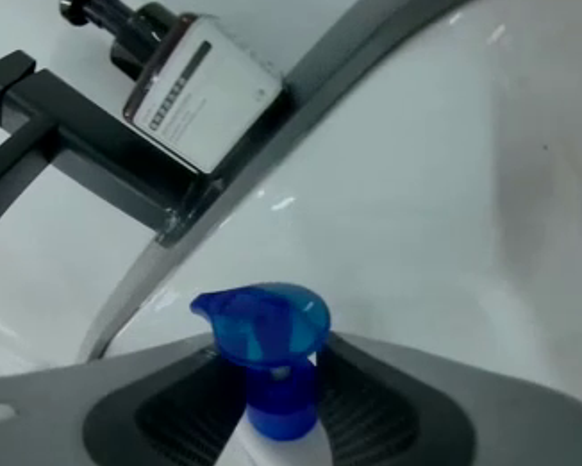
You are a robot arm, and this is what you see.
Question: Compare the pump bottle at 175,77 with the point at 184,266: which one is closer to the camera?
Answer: pump bottle at 175,77

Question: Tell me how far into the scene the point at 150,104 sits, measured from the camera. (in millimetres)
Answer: 117

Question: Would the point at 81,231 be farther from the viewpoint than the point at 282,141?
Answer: yes

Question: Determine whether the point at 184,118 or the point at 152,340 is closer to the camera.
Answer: point at 184,118

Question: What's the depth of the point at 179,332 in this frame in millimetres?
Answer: 202

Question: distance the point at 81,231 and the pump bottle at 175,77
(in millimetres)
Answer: 277

